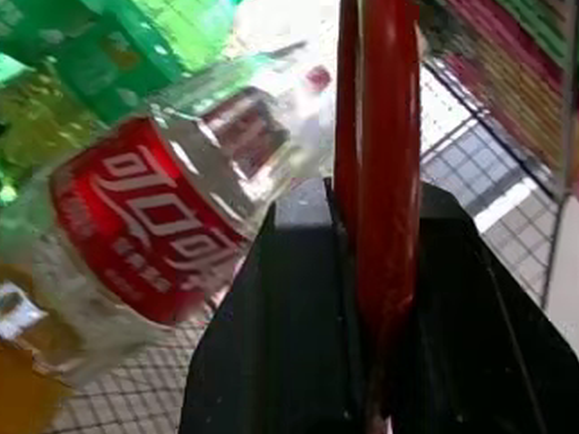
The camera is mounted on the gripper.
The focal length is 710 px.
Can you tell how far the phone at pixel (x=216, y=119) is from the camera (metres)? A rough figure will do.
no phone visible
